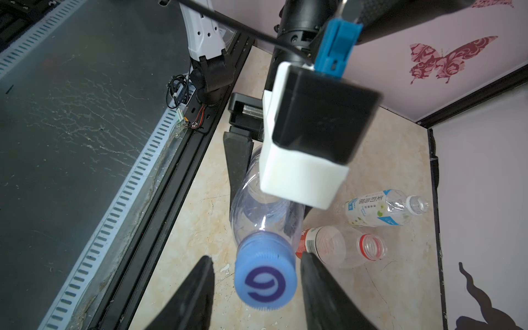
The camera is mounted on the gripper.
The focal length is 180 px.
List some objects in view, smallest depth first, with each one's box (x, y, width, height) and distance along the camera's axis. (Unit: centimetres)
- clear bottle with red label: [296, 224, 91, 44], 28.6 cm
- bottle with white-blue label: [344, 189, 84, 38], 32.9 cm

